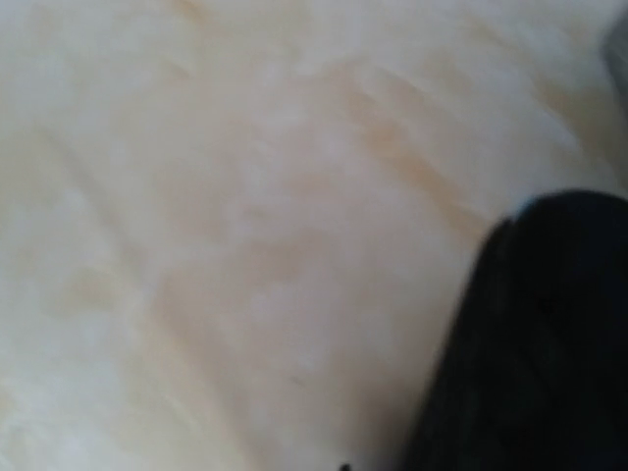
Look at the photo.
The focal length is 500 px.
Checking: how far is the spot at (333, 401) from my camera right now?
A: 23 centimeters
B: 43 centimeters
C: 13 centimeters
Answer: C
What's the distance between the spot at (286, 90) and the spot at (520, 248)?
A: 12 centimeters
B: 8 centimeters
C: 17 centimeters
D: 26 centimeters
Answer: B
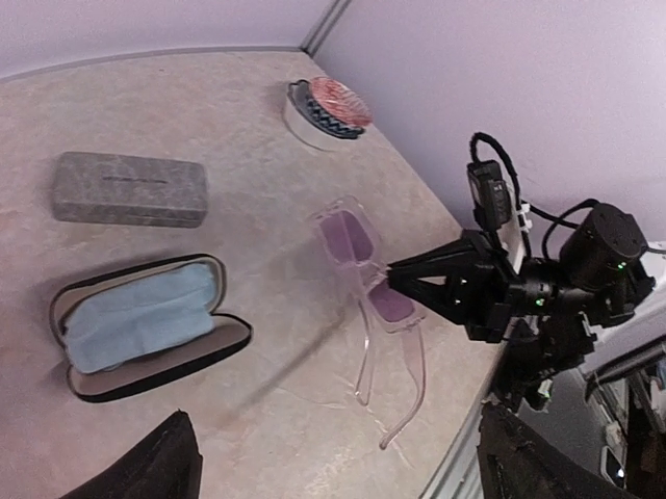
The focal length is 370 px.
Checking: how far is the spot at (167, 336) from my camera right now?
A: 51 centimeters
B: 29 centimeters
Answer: B
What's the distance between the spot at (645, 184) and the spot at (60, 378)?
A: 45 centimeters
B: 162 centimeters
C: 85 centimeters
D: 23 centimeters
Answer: C
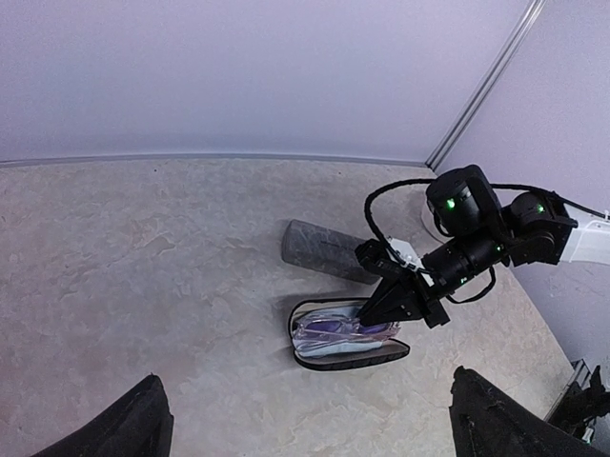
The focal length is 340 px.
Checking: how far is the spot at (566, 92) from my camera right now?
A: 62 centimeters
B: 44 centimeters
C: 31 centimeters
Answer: A
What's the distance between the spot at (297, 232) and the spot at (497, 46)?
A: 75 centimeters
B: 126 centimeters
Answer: A
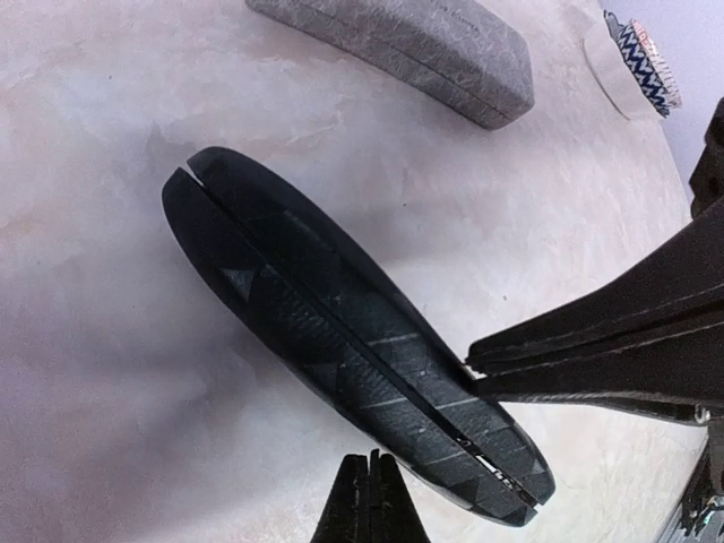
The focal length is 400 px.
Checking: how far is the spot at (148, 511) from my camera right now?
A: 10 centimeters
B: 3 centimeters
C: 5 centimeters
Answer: A
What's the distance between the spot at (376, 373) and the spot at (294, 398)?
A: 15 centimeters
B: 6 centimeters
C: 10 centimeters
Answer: B
